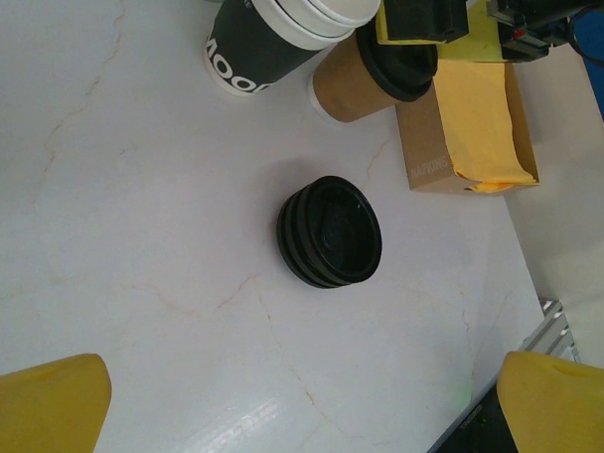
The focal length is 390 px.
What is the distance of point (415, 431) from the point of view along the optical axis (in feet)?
1.257

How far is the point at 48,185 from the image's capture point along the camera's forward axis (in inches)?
9.44

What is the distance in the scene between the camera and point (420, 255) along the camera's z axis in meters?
0.441

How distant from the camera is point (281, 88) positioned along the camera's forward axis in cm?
36.8

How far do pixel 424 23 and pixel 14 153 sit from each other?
0.267 meters

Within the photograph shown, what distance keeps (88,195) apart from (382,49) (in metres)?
0.240

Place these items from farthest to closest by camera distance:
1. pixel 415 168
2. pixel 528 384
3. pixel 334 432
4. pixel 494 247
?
pixel 494 247 → pixel 415 168 → pixel 334 432 → pixel 528 384

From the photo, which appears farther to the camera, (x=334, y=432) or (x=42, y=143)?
(x=334, y=432)

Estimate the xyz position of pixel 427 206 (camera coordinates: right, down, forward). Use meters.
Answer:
(0.150, -0.024, 0.467)

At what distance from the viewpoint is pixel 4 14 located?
9.62 inches

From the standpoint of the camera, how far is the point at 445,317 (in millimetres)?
446

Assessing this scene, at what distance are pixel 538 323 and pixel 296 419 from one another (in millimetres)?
442

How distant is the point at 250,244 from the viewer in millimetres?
316

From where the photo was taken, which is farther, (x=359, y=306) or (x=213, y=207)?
(x=359, y=306)

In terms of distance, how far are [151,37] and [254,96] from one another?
0.309ft

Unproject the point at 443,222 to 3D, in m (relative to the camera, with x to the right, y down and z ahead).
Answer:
(0.173, -0.005, 0.480)

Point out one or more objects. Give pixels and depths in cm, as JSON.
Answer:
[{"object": "takeout coffee", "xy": [345, 87], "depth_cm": 34.4}]

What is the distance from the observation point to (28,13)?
9.93 inches
